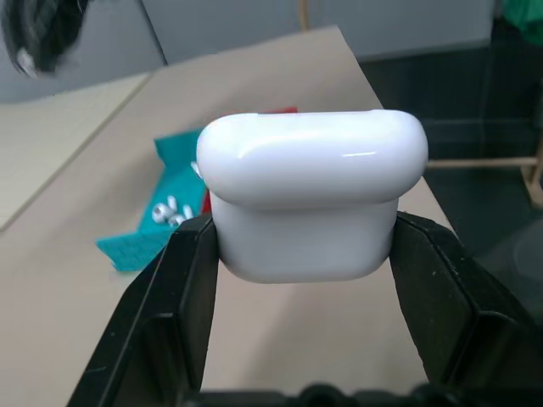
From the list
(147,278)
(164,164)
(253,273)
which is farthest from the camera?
(164,164)

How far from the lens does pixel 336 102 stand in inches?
14.45

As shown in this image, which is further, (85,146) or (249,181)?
(85,146)

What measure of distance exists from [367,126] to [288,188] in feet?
0.072

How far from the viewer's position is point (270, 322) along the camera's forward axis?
0.547 feet

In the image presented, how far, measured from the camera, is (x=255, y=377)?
0.485 ft

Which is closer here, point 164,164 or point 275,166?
point 275,166

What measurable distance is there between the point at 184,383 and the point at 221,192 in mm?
41

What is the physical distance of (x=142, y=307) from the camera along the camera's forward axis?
61 mm

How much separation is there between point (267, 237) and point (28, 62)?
193 millimetres

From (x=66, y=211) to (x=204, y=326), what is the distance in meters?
0.308

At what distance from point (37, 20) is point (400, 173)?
0.212 m

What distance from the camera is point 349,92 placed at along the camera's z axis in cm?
37.9

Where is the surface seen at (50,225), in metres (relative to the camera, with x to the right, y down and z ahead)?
(-0.207, 0.019, 0.308)

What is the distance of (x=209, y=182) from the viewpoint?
0.074 m

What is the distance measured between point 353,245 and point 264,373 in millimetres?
93

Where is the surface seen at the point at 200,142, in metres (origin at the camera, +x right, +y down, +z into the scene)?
(-0.016, -0.014, 0.075)

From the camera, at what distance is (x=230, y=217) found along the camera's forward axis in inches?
3.35

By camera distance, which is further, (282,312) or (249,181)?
(282,312)

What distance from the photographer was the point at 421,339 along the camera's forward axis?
0.249 feet

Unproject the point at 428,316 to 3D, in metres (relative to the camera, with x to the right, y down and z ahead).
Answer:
(0.035, 0.025, 0.073)

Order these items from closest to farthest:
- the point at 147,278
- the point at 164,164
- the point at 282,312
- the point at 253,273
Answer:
the point at 147,278 < the point at 253,273 < the point at 282,312 < the point at 164,164

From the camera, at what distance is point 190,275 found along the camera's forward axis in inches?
2.64
